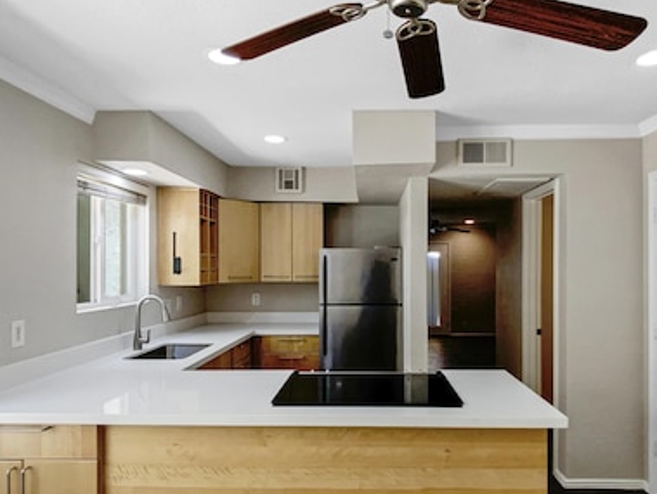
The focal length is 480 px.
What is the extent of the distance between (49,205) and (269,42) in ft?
5.57

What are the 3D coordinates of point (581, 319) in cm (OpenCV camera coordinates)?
(164, 48, 293)

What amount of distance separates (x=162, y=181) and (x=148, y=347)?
1191mm

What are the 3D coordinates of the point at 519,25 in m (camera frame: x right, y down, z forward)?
(0.54, -0.61, 1.35)

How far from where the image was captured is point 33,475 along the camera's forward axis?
1.82m

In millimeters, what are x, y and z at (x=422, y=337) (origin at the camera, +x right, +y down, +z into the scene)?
(648, 625, 3161)

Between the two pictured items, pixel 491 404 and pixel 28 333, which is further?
pixel 28 333

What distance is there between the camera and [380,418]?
1.68 metres

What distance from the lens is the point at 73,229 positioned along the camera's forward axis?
2.75 m

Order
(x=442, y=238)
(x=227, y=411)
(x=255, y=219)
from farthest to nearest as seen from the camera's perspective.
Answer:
(x=442, y=238)
(x=255, y=219)
(x=227, y=411)

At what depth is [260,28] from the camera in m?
1.90

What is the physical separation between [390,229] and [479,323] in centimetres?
449

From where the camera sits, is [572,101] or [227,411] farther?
[572,101]

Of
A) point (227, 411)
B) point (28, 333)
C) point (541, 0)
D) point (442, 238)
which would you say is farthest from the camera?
point (442, 238)

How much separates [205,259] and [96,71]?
6.10 ft

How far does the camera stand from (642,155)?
2.97 m

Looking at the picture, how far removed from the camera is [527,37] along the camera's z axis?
1.90m

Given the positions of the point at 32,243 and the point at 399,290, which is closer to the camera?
the point at 32,243

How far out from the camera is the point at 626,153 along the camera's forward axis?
9.81ft

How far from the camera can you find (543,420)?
1603 mm

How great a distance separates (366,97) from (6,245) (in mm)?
1866

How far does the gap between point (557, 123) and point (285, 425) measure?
253 cm

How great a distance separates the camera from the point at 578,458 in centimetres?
287
